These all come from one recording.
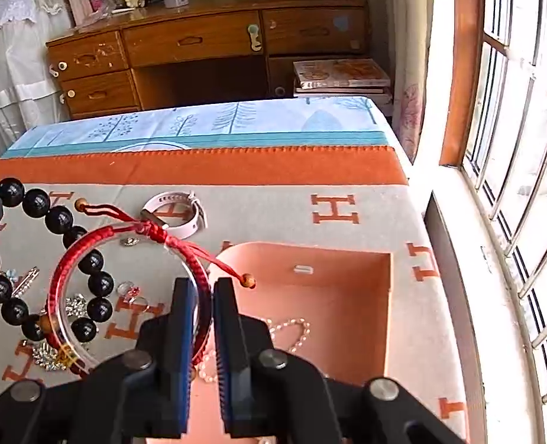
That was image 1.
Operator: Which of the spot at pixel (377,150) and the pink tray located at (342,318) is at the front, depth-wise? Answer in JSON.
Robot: {"result": "pink tray located at (342,318)"}
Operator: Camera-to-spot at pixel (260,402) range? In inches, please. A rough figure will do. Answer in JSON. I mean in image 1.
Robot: {"result_in": 3}
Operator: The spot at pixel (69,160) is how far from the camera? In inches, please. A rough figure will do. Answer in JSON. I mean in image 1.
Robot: {"result_in": 19}
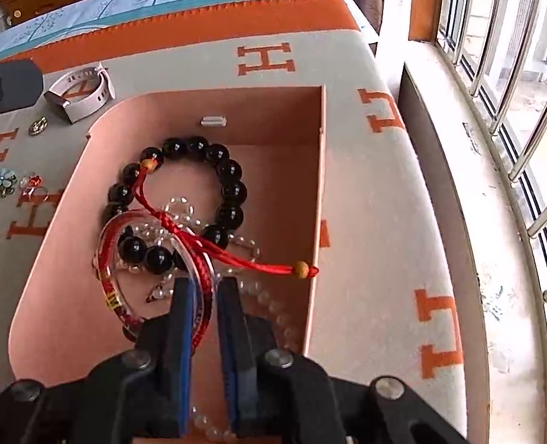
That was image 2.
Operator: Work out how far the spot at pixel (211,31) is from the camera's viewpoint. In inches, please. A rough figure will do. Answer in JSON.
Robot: {"result_in": 12}
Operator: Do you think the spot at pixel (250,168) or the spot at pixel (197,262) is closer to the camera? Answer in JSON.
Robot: {"result": "spot at pixel (197,262)"}
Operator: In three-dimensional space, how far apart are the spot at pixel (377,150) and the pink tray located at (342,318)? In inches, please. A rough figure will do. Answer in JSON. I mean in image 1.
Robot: {"result_in": 10}
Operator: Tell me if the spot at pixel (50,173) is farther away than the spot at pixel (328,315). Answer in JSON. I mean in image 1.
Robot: {"result": true}
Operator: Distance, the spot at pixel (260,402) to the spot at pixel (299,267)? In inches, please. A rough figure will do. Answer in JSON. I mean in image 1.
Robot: {"result_in": 8}
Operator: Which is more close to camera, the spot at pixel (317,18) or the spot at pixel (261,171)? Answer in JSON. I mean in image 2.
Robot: {"result": "spot at pixel (261,171)"}
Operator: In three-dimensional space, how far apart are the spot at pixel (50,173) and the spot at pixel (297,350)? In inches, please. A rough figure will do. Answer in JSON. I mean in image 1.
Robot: {"result_in": 17}
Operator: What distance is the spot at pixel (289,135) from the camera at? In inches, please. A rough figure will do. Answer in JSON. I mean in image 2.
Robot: {"result_in": 8}
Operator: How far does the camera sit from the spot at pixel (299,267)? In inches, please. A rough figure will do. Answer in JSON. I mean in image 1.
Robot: {"result_in": 11}
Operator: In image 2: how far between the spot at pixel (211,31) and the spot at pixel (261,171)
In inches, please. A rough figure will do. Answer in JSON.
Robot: {"result_in": 7}
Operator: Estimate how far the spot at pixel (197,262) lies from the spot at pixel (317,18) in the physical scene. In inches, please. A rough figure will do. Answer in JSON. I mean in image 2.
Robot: {"result_in": 11}
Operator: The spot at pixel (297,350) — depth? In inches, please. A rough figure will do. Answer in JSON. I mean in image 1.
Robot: {"result_in": 10}
